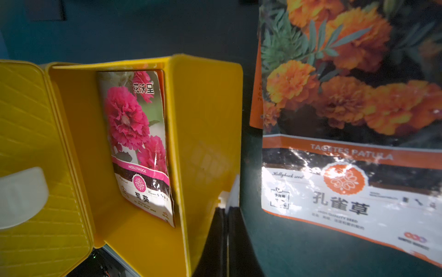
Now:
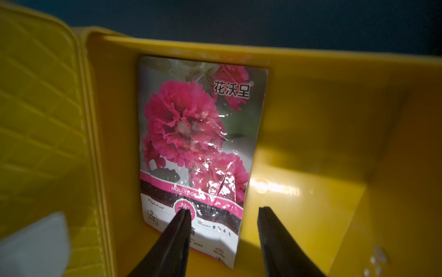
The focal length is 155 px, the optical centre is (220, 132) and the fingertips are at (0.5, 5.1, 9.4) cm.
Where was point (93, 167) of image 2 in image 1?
[62, 145]
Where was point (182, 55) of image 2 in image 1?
[114, 69]
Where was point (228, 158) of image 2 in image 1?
[154, 139]
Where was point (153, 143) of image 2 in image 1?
[112, 133]
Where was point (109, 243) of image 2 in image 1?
[82, 198]
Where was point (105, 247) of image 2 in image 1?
[78, 200]
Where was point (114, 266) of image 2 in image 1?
[89, 217]
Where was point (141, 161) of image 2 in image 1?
[110, 148]
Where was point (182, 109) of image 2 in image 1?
[121, 107]
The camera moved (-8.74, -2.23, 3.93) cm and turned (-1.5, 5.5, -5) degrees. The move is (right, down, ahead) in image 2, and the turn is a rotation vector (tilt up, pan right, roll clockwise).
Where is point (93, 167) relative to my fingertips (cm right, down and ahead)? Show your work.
Same point in image 1: (62, 145)
Lens distortion: small
Corrected for the turn = (62, 145) rotated by (1.5, -5.5, 5) degrees = (28, 126)
Shift in x = 28 − 93 = -65 px
Pixels from centre = 28 − 220 = -192 px
Depth = (focal length × move right − pixels from centre × move ahead) ÷ shift = (155 × (-8.74) − (-192) × 3.93) ÷ (-65) = (-1354.7 − (-754.56)) ÷ (-65) = -600.14 ÷ (-65) = 9.2 cm
Right of the camera ≈ -7.5 cm
Down from the camera ≈ 1.9 cm
From the fingertips = (right, down, depth) − fingertips = (-7.5, 1.9, 9.2) − (0.5, 5.1, 9.4) = (-8.0, -3.2, -0.2) cm
Between the fingers? no
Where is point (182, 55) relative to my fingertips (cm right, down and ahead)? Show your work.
Same point in image 1: (114, 69)
Lens distortion: small
Corrected for the turn = (114, 69) rotated by (1.5, -5.5, 5) degrees = (96, 49)
Shift in x = 96 − 182 = -86 px
Pixels from centre = 96 − 220 = -124 px
Depth = (focal length × move right − pixels from centre × move ahead) ÷ shift = (155 × (-8.74) − (-124) × 3.93) ÷ (-86) = (-1354.7 − (-487.32)) ÷ (-86) = -867.38 ÷ (-86) = 10.1 cm
Right of the camera ≈ -2.4 cm
Down from the camera ≈ -4.6 cm
From the fingertips = (right, down, depth) − fingertips = (-2.4, -4.6, 10.1) − (0.5, 5.1, 9.4) = (-2.9, -9.7, 0.7) cm
Between the fingers? no
